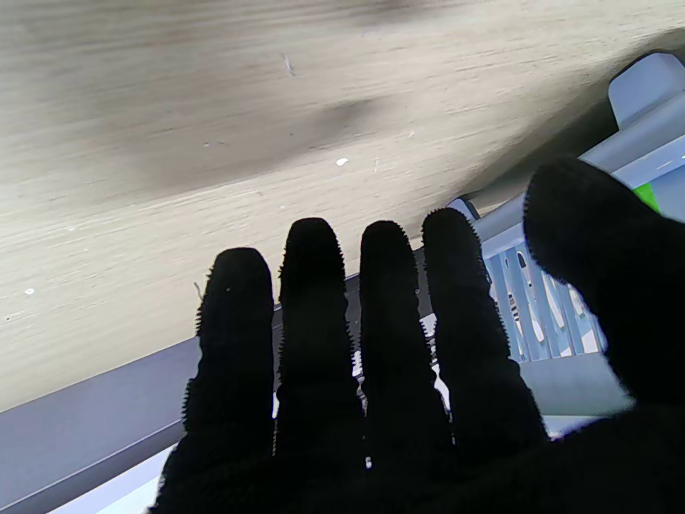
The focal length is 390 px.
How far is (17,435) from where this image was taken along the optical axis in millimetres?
494

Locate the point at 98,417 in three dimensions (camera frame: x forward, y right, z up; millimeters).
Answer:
(524, -305, -203)

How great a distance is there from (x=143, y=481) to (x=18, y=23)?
562 millimetres

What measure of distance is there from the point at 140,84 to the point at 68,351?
295mm

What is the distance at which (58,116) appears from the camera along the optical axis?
4.10 inches

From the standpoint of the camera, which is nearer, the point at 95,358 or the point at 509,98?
the point at 509,98

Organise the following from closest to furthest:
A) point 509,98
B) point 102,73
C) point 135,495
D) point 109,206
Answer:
point 102,73 → point 109,206 → point 509,98 → point 135,495

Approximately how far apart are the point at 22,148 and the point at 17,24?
41 mm

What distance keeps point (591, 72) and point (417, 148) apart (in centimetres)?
10.7

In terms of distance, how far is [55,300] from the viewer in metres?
0.217

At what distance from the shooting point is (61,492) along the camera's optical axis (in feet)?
1.661

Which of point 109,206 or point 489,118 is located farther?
point 489,118

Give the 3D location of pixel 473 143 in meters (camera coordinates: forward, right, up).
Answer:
(0.240, 0.084, 0.072)

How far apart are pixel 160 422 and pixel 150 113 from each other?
0.531 meters

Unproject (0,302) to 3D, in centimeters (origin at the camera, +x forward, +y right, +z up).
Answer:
(19.2, -15.4, -2.1)

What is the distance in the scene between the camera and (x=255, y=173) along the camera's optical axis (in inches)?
6.73

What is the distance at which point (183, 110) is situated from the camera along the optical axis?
118 mm

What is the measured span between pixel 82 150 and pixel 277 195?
91 mm

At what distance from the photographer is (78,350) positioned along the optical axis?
0.333m

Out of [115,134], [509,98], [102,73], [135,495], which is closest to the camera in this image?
[102,73]

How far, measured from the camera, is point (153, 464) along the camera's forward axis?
516 millimetres

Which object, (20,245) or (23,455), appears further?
(23,455)

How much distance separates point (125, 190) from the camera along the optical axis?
14.6cm
